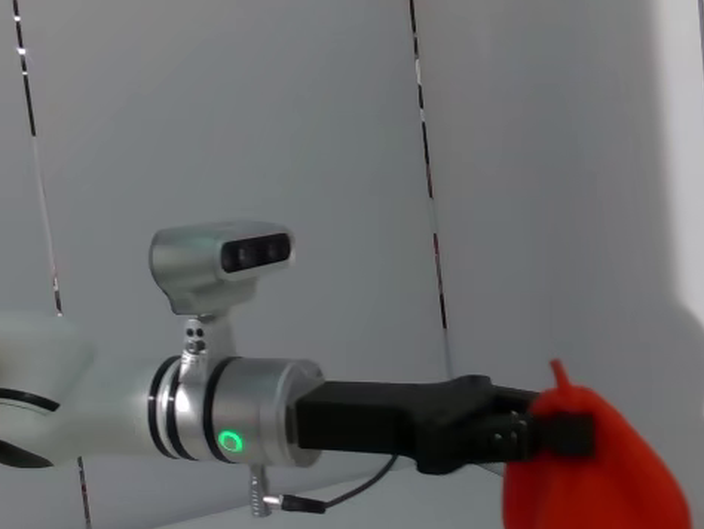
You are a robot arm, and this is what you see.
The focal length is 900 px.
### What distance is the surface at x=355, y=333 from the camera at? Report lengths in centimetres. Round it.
Its depth is about 96 cm.

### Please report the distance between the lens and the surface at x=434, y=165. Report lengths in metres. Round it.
It's roughly 0.97 m from the lens.

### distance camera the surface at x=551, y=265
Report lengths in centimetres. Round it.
It's 81 cm away.

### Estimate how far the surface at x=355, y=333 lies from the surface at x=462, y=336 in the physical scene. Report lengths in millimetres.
Close to 116 mm.

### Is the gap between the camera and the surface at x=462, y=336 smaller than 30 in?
No.

